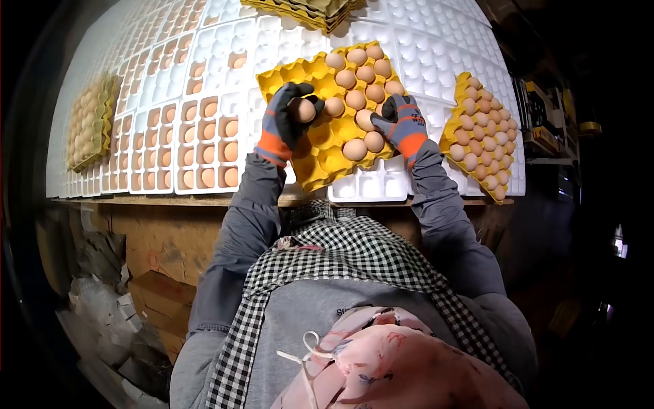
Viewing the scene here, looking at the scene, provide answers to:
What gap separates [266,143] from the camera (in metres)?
0.291

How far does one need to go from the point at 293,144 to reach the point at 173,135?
0.336 meters

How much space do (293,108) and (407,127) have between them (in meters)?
0.190

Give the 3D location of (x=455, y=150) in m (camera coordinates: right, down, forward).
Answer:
(0.322, -0.111, 0.402)

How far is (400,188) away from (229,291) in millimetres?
435

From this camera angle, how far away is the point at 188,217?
1229 mm

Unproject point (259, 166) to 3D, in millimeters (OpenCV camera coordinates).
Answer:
(-83, -44, 289)

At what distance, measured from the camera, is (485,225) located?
1.339 metres

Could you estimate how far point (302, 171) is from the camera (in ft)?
1.393

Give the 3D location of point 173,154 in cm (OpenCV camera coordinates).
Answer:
(-35.5, -10.6, 41.6)

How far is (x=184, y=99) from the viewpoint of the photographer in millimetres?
406

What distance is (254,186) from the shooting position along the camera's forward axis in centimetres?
29.2

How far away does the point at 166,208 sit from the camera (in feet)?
3.954

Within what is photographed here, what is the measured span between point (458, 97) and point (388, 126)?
1.016 feet

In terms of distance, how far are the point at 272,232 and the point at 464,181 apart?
0.492 metres

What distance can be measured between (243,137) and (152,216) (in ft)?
4.487

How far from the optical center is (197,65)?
16.49 inches

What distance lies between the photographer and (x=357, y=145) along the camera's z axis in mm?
395
